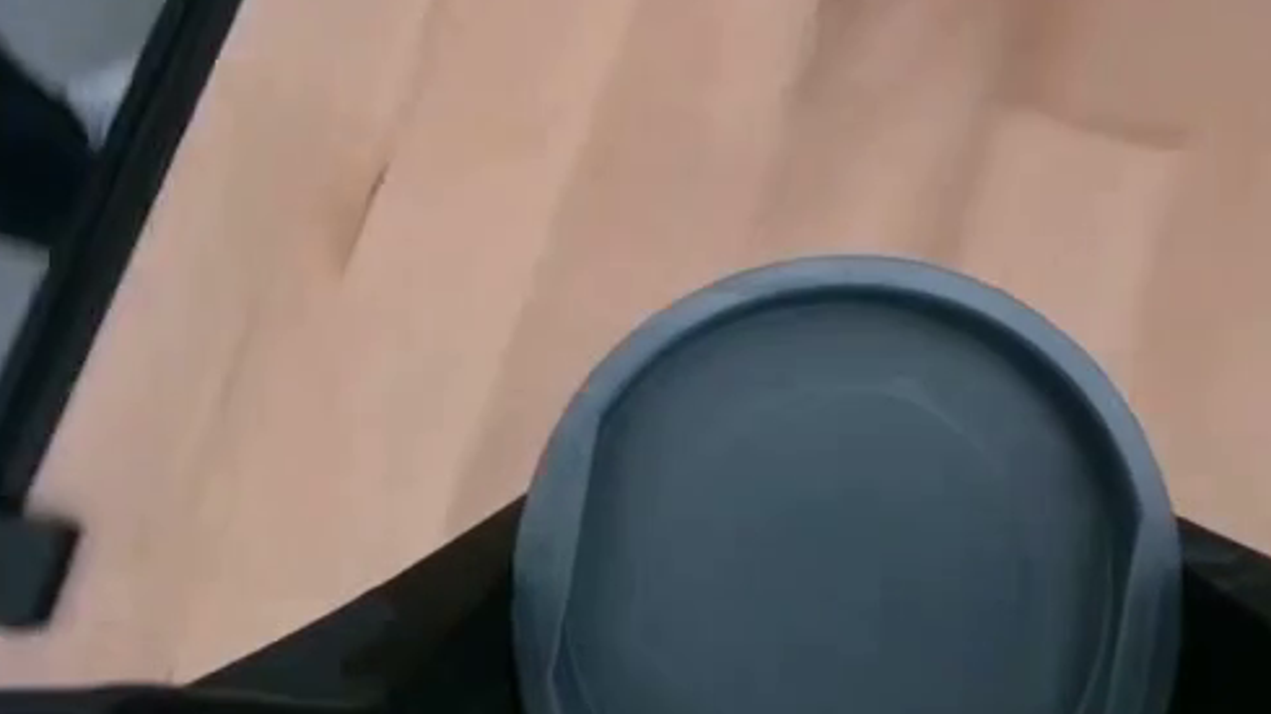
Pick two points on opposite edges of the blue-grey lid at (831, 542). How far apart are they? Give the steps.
Real size ≈ 6.4 cm
Edges: (520, 542), (1173, 542)
Apparent size = 1173 − 520 = 653 px
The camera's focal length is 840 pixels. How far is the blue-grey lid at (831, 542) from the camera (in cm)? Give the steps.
Distance = focal length × real size / apparent size = 840 × 6.4 / 653 = 8.2 cm
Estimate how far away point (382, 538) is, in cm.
18.8
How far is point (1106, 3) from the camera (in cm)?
20.5
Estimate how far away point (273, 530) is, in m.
0.189
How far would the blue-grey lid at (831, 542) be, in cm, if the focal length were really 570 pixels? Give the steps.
Distance = focal length × real size / apparent size = 570 × 6.4 / 653 = 5.6 cm
